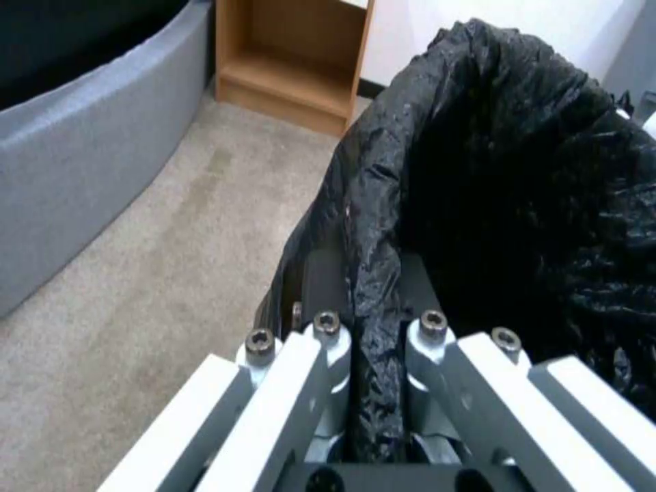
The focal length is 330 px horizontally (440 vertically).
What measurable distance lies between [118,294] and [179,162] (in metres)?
0.309

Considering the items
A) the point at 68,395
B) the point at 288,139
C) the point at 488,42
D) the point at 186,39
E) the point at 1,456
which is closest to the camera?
the point at 488,42

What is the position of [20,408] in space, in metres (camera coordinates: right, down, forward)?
(-0.363, 0.145, 0.389)

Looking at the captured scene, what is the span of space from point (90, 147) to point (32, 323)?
0.207m

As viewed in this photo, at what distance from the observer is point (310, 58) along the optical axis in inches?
45.91

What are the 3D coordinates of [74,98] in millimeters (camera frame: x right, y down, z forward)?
(-375, -162, 485)

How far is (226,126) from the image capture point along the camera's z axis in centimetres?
89.5

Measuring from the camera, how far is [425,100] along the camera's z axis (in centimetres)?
15.0

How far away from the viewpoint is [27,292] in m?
0.468

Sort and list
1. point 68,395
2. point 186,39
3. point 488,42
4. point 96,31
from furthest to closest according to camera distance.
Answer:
point 186,39 > point 96,31 > point 68,395 > point 488,42

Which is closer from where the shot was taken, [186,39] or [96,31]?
[96,31]

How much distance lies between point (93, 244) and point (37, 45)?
0.761 ft

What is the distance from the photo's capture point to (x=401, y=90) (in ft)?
0.499

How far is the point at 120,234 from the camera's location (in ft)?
1.916

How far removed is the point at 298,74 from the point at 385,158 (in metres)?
1.008

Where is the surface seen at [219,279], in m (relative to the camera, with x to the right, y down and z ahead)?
(-0.189, 0.045, 0.573)

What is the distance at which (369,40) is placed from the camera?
1165 mm

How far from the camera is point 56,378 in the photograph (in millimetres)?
418

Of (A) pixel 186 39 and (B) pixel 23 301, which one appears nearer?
(B) pixel 23 301

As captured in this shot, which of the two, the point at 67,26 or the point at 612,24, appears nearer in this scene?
the point at 67,26

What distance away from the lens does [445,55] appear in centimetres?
15.9

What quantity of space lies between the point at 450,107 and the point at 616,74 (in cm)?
132.7

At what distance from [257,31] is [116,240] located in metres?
0.798
